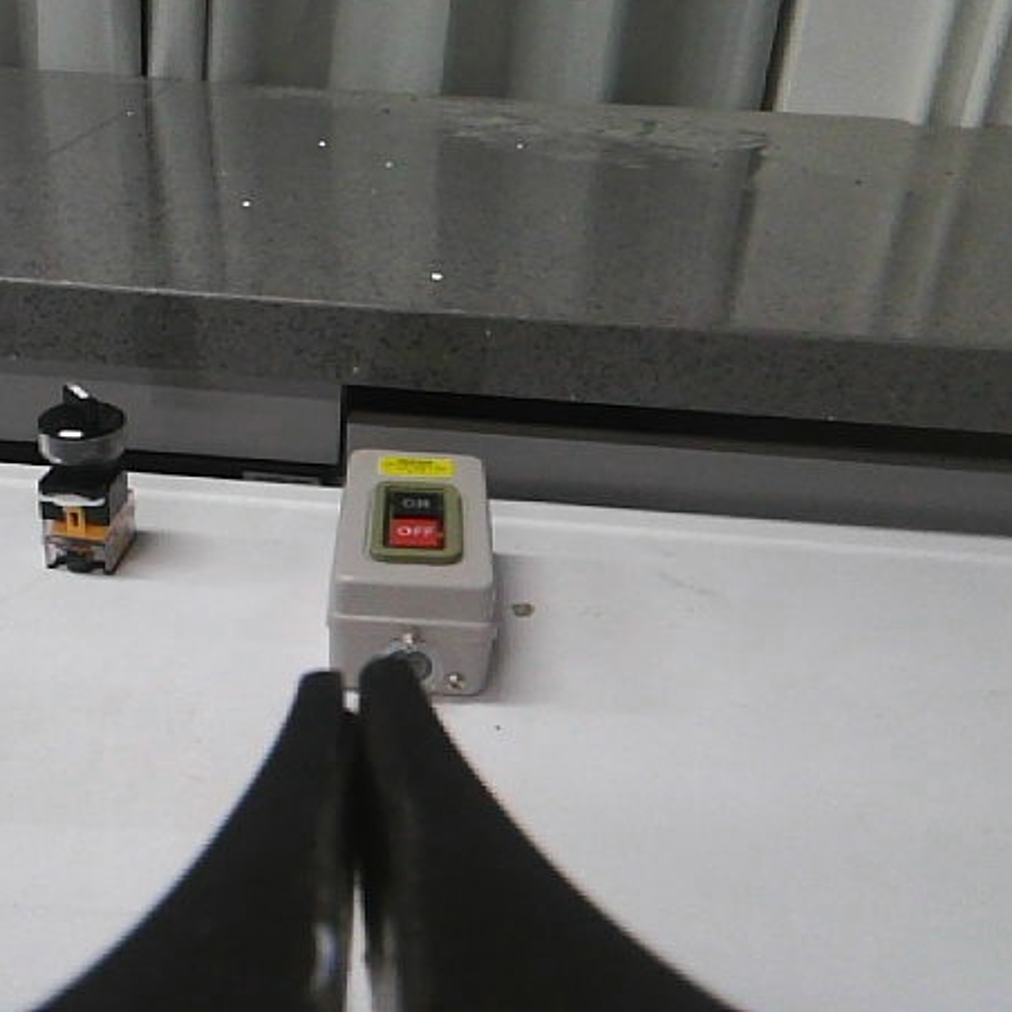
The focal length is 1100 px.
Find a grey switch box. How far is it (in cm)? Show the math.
Position in the image: (410, 592)
Edge pixels: (332, 567), (499, 578)
Size in pixels = sqrt((499 - 332)^2 + (578 - 567)^2) = 167 px
Actual size: about 5.8 cm
Depth = focal length * actual size / size in pixels = 1100 * 5.8 / 167 = 38.2 cm
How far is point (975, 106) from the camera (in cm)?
100.3
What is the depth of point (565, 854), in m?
0.337
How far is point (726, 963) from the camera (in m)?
0.305
